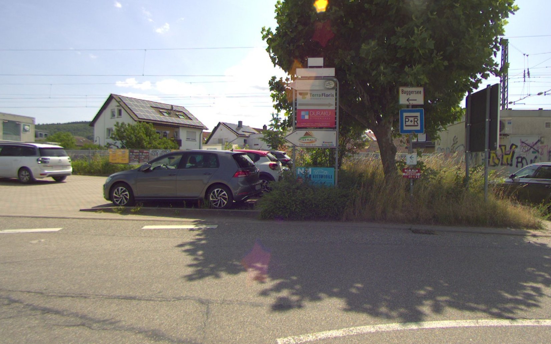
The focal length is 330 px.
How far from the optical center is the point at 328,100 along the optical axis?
8591 millimetres

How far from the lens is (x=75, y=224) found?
688 centimetres

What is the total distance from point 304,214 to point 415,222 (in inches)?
101

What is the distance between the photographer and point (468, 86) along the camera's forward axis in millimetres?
7785

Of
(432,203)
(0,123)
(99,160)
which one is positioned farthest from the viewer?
(0,123)

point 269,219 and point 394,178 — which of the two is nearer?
point 269,219

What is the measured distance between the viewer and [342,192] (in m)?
8.10

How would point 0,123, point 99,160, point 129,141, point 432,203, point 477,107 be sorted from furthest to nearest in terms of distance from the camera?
point 0,123, point 129,141, point 99,160, point 477,107, point 432,203

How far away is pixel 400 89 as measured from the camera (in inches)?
314

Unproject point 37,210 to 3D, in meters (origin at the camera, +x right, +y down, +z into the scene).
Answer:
(-5.64, 0.87, 8.12)

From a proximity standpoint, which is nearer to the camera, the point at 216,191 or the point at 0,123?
the point at 216,191

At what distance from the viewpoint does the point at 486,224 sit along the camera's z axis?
7045 millimetres

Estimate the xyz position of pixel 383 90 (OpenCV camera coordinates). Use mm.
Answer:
(3055, -2207, 9094)

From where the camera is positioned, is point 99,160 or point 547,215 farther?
point 99,160

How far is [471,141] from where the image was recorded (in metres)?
8.38

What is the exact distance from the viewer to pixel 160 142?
43420 millimetres

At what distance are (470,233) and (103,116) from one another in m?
54.1

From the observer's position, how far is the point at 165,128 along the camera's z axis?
50.9 metres

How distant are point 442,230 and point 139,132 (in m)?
39.0

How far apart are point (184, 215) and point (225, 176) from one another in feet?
4.15

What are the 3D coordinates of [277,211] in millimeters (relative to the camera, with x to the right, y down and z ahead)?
(60, 867, 7560)

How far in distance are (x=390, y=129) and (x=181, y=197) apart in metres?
7.44

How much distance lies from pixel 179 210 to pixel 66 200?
14.5ft
